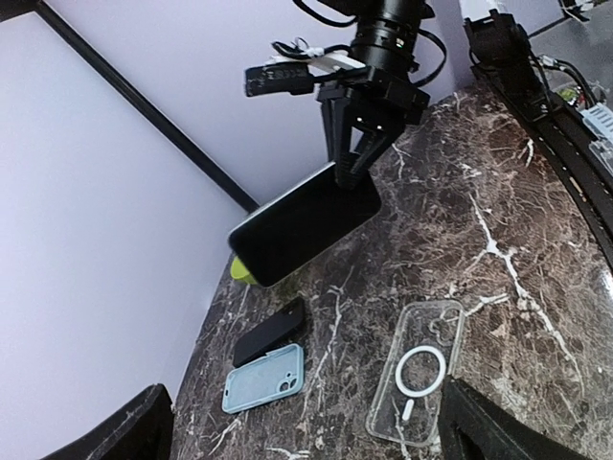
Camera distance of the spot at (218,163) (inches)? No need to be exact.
Depth: 37 inches.

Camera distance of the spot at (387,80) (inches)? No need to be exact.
Depth: 9 inches.

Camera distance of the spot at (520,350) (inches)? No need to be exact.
Depth: 9 inches.

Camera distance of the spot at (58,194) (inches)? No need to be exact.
Depth: 22 inches.

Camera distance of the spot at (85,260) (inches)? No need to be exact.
Depth: 22 inches.

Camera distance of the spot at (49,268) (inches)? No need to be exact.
Depth: 20 inches.

